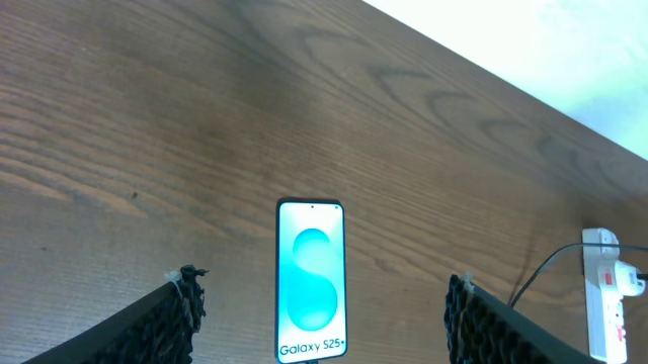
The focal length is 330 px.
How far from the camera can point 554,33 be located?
0.45 m

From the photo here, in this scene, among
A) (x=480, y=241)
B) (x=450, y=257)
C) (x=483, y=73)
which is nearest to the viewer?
(x=450, y=257)

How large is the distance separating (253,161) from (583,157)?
619 millimetres

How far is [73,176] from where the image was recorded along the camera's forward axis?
273 mm

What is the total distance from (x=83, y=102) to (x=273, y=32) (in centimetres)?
20.7

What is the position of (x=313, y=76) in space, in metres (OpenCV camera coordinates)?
(-0.016, -0.126, 0.391)

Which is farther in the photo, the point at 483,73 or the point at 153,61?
the point at 483,73

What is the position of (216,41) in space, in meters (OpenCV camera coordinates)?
(-0.118, -0.150, 0.349)

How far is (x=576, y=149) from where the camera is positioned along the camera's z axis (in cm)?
60.3

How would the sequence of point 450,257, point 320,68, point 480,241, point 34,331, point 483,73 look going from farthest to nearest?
point 483,73
point 480,241
point 450,257
point 320,68
point 34,331

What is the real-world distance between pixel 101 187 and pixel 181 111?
9.8cm

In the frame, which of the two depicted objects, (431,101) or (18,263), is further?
(431,101)

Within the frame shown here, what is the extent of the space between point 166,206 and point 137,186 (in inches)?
1.20

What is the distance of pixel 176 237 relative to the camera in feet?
0.98

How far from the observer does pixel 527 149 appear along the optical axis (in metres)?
0.54

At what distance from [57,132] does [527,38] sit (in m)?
0.57

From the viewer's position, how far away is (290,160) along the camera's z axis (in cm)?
35.8

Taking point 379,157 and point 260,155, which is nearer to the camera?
point 260,155

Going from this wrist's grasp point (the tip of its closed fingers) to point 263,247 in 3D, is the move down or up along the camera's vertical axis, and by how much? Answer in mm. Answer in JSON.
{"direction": "down", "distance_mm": 31}

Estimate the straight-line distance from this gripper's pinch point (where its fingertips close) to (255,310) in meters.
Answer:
0.25

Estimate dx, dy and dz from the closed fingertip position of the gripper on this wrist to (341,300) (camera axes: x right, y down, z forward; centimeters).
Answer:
(1.6, 9.1, 24.9)

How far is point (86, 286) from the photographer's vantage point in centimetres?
26.3

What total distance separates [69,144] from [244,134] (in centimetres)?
14.9

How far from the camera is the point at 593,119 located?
616mm

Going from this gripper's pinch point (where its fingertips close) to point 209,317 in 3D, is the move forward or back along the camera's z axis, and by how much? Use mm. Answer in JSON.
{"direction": "forward", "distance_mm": 201}

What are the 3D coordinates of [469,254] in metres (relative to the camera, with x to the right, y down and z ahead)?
(0.191, 0.097, 0.441)

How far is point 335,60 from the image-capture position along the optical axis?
409mm
